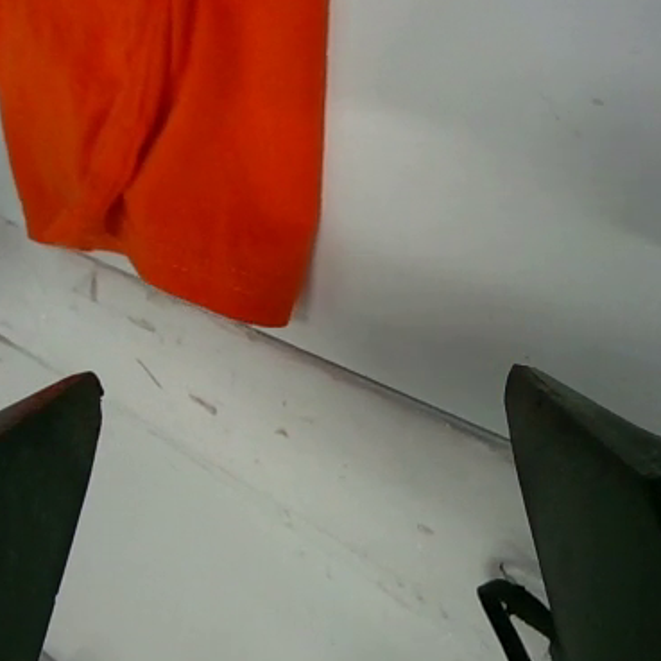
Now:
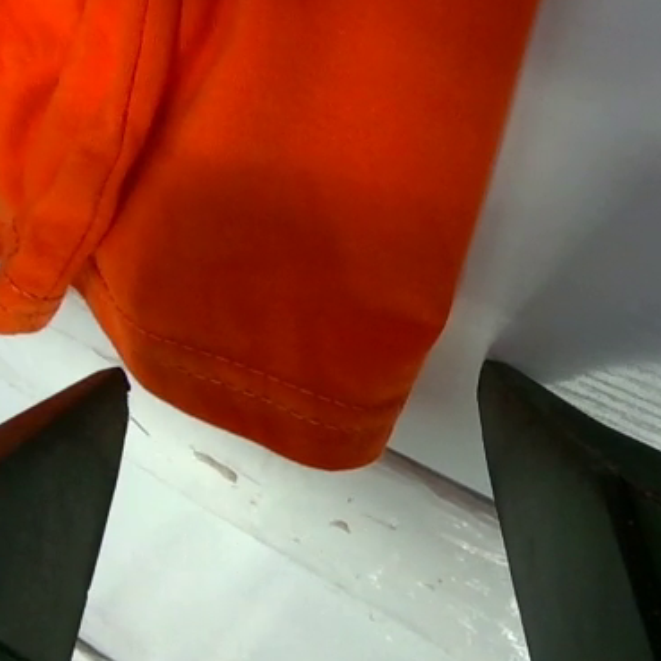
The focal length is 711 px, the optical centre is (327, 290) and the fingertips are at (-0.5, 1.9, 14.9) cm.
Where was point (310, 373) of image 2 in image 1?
[236, 259]
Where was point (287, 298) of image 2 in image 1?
[226, 209]
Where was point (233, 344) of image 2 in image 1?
[194, 245]
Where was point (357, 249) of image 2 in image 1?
[263, 177]
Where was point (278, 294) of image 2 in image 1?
[222, 207]
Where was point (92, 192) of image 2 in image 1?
[123, 153]
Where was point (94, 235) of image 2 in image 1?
[123, 181]
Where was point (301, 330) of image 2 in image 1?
[234, 229]
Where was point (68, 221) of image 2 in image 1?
[109, 172]
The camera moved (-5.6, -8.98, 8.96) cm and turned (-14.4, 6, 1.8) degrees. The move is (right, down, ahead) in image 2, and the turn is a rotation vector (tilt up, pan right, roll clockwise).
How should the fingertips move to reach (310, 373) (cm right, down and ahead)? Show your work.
Match in image 1: (236, 259)
Lens distortion: small
With the camera's turn undone = (236, 259) rotated by (14.4, -6, -1.8) degrees = (149, 76)
Parallax in y = 76 - 373 = -297 px
Pixels from centre = 76 - 290 = -214 px
Depth = (focal length * move down - pixels from centre * move ahead) / parallax = (711 * (-8.98) - (-214) * 8.96) / (-297) = (-6384.78 - (-1917.44)) / (-297) = -4467.34 / (-297) = 15.0 cm
Right of the camera = (x - centre x) * depth / focal length = (310 - 327) * 15.0 / 711 = -0.4 cm
Down from the camera = (y - centre y) * depth / focal length = (373 - 290) * 15.0 / 711 = 1.8 cm
Offset = (right, down, depth) - fingertips = (-0.4, 1.8, 15.0) - (-0.5, 1.9, 14.9) = (0.1, -0.1, 0.1) cm
Is that point where the fingertips would close? yes
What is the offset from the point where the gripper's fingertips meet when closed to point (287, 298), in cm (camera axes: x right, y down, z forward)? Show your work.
Match in image 1: (226, 209)
Lens distortion: small
With the camera's turn undone = (226, 209) rotated by (14.4, -6, -1.8) degrees = (133, 19)
Parallax in y = 19 - 298 = -279 px
Pixels from centre = 19 - 290 = -271 px
Depth = (focal length * move down - pixels from centre * move ahead) / parallax = (711 * (-8.98) - (-271) * 8.96) / (-279) = (-6384.78 - (-2428.16)) / (-279) = -3956.62 / (-279) = 14.2 cm
Right of the camera = (x - centre x) * depth / focal length = (287 - 327) * 14.2 / 711 = -0.8 cm
Down from the camera = (y - centre y) * depth / focal length = (298 - 290) * 14.2 / 711 = 0.2 cm
Offset = (right, down, depth) - fingertips = (-0.8, 0.2, 14.2) - (-0.5, 1.9, 14.9) = (-0.3, -1.7, -0.7) cm
Is that point where the fingertips would close? maybe
